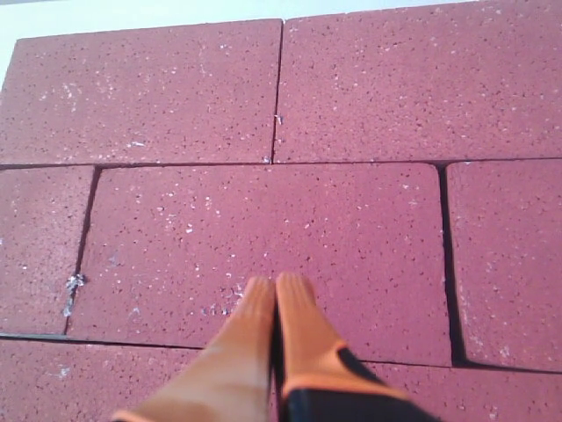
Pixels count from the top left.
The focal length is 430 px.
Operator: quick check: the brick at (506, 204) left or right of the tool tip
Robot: right
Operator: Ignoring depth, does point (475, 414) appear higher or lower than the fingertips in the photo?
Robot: lower
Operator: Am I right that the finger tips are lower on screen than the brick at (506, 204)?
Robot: yes
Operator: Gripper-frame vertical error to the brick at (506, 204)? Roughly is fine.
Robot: 2cm down
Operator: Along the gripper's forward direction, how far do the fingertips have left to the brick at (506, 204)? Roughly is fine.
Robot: approximately 13cm
